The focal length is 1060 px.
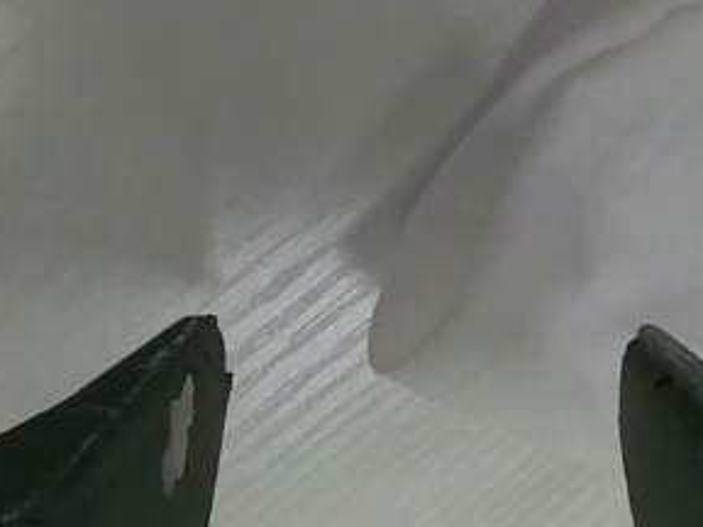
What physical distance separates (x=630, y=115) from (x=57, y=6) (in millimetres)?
83

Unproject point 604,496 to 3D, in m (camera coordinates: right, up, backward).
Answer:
(0.046, -0.042, -0.191)

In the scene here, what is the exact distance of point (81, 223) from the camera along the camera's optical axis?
153 mm

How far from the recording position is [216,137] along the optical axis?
15.0cm

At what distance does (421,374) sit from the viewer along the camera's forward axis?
17.3 cm

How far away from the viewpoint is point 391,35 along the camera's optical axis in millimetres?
146

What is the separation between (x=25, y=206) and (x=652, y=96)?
9.3 cm

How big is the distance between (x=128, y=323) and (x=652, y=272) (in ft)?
0.274

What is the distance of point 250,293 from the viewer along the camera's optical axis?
16.2 cm

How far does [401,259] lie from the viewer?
163 mm

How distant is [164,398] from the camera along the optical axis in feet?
0.386

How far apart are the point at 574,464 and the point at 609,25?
7.9 cm

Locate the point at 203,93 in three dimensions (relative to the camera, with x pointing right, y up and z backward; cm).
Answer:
(-2.0, 2.4, -14.6)

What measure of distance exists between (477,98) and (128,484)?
0.077 meters

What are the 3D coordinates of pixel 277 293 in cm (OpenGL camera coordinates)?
(-1.1, -0.5, -16.3)

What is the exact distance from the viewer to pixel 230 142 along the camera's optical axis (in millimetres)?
150

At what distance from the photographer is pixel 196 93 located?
146 millimetres

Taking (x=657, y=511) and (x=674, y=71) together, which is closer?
(x=657, y=511)

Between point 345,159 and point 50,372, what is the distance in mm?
55
